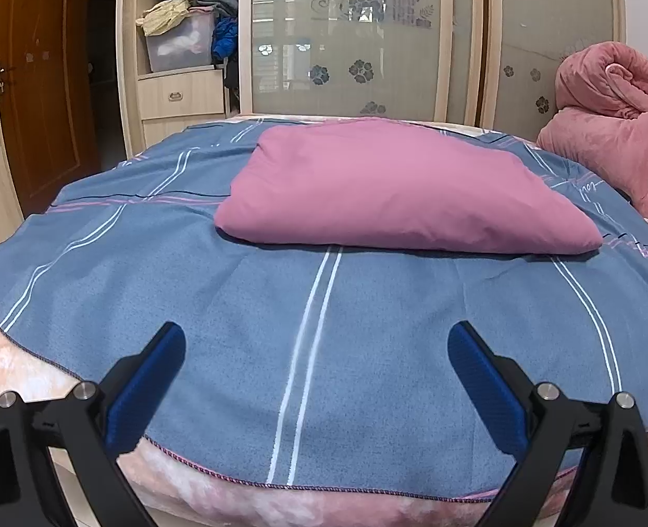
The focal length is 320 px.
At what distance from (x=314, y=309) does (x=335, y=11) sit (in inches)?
46.83

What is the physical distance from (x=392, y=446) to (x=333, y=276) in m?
0.178

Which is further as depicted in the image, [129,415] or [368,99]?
[368,99]

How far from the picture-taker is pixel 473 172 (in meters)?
0.382

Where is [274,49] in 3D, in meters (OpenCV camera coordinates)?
(-0.191, -0.826, 1.035)

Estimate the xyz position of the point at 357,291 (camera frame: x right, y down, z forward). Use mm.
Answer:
(32, 26, 306)

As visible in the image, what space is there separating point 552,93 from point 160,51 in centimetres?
181.7

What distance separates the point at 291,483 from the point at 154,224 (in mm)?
333

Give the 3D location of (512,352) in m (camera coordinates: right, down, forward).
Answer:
(0.170, 0.084, 0.247)

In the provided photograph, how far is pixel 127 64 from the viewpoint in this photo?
1035mm

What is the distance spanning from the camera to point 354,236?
35.3cm

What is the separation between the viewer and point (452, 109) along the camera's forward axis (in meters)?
1.167

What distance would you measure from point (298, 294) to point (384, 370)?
0.349ft

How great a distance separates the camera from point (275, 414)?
0.204 meters

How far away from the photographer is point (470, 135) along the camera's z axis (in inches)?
38.90

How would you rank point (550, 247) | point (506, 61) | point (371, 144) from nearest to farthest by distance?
point (550, 247), point (371, 144), point (506, 61)

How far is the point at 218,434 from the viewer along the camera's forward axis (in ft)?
0.612

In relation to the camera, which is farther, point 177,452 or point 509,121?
point 509,121

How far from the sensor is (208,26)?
1.016m

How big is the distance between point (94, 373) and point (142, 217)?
0.241 meters

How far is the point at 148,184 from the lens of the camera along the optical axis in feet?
1.617

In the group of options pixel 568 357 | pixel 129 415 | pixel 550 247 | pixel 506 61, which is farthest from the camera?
pixel 506 61

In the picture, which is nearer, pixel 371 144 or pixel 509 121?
pixel 371 144
